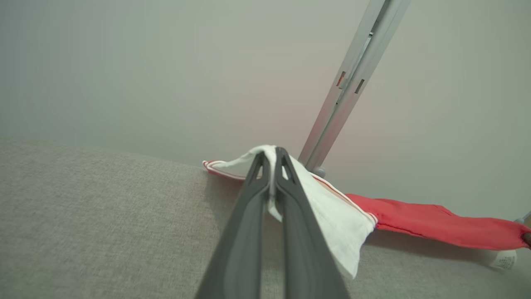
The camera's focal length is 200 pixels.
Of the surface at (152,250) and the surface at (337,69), the surface at (152,250) is lower.
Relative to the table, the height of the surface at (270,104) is 3.5 centimetres.
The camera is 14.5 centimetres above the table.
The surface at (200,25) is 15.4 centimetres above the table.
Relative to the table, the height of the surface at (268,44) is 16.0 centimetres.
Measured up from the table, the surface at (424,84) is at 19.1 centimetres.
